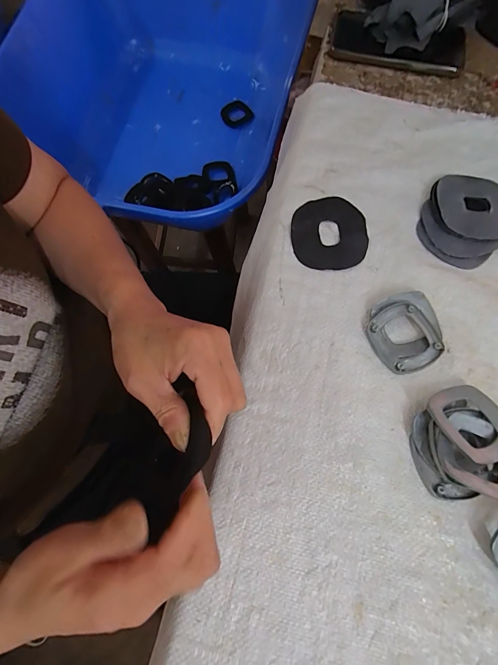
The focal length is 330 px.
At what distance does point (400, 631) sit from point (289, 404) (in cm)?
18.2

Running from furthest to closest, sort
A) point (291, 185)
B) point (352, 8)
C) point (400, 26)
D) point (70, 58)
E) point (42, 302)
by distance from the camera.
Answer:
point (70, 58)
point (352, 8)
point (400, 26)
point (291, 185)
point (42, 302)

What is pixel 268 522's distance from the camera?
267 millimetres

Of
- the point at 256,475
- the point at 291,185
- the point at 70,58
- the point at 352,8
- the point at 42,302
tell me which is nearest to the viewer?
the point at 42,302

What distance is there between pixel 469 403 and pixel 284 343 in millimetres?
165

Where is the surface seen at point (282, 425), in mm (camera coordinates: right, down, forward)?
(29, 82, 288)

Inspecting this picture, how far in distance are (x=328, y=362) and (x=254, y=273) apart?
4.93 inches

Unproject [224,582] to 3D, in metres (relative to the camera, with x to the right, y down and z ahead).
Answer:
(-0.019, 0.194, 0.255)

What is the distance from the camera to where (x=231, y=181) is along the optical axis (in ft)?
2.061

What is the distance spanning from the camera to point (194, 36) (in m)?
0.733

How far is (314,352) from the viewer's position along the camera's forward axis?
12.12 inches

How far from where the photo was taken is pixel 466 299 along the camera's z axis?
317 mm

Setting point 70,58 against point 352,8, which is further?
point 70,58

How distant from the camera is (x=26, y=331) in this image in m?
0.231

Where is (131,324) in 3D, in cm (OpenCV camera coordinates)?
(-7.8, -0.5, 21.9)

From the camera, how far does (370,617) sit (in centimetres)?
24.8

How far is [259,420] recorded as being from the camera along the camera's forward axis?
28.9cm

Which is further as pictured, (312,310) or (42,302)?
(312,310)

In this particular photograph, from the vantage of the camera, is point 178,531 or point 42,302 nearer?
point 178,531

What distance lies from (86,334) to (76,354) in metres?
0.024

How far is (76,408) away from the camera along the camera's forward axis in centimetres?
35.0

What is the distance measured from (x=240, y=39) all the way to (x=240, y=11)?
43mm

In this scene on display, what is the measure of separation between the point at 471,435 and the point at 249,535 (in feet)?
0.648
